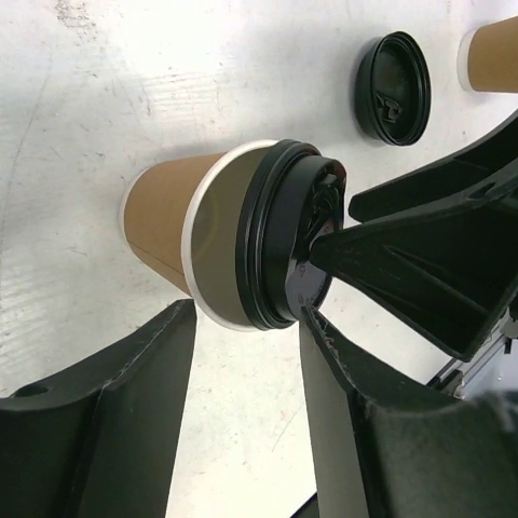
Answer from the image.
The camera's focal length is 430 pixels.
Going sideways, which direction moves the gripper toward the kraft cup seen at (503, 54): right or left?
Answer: right
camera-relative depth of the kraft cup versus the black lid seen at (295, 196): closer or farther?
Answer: farther
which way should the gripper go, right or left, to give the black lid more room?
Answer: left
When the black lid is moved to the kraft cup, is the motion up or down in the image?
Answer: up
